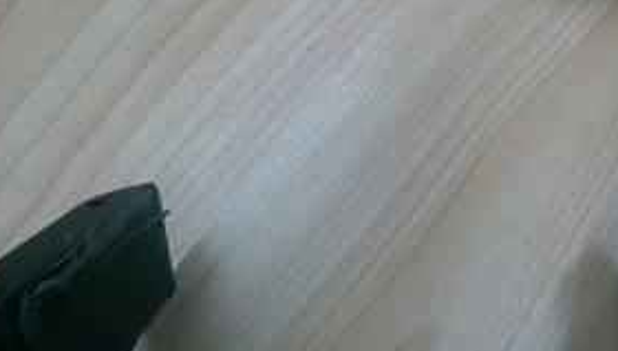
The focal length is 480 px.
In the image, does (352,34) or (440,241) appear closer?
(440,241)

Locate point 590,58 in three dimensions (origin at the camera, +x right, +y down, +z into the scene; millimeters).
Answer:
(70, -29, 113)

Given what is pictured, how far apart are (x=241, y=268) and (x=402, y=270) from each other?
0.107 ft

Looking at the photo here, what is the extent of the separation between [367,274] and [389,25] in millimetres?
65

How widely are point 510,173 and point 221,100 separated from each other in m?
0.069

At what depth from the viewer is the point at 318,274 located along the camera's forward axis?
0.096 m

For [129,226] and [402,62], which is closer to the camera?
[129,226]

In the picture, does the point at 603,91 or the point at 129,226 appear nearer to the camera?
the point at 129,226

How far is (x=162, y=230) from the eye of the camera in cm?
8.6

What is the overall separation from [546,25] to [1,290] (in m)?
0.124

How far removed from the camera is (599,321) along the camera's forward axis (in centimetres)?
8.6

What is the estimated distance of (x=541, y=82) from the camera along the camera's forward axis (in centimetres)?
11.1

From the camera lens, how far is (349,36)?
12.3cm

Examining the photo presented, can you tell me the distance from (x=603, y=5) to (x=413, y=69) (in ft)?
0.181

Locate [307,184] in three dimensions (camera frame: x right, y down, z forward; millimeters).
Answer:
(0, 2, 106)

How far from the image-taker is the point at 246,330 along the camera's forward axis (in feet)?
0.306

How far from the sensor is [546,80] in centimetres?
11.1

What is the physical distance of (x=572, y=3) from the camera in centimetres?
12.1

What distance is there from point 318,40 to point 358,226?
50 millimetres

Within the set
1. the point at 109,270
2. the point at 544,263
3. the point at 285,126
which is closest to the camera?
the point at 109,270

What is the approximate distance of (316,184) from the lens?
0.105 m

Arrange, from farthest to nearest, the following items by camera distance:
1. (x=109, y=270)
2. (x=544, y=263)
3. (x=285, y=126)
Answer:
(x=285, y=126)
(x=544, y=263)
(x=109, y=270)

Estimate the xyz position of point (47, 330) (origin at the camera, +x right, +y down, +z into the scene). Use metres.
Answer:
(-0.031, 0.019, 0.061)
